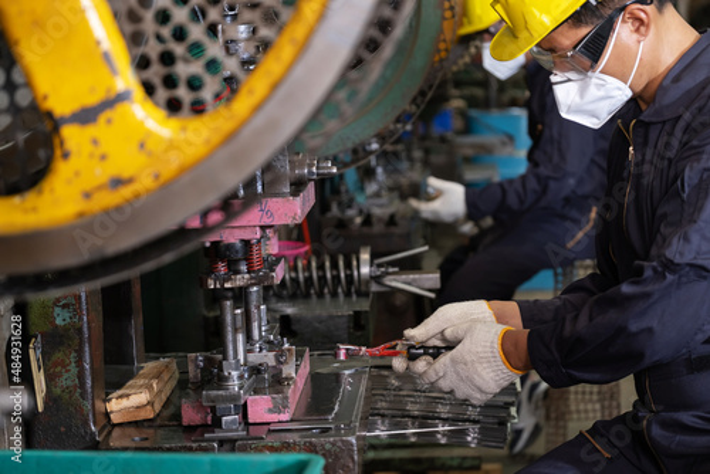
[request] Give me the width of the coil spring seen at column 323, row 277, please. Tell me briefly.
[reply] Just about 0.07 metres.
